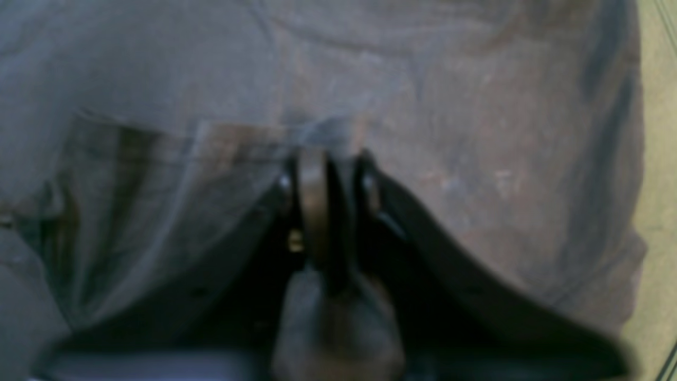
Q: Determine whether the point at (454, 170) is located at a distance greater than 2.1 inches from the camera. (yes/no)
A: Yes.
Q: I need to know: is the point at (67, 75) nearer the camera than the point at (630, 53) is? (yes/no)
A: No.
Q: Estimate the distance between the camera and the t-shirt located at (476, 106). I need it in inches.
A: Around 4.8 inches.
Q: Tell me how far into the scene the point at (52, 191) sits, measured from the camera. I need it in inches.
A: Around 5.0 inches.
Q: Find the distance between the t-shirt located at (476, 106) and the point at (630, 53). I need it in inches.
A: Around 2.5 inches.
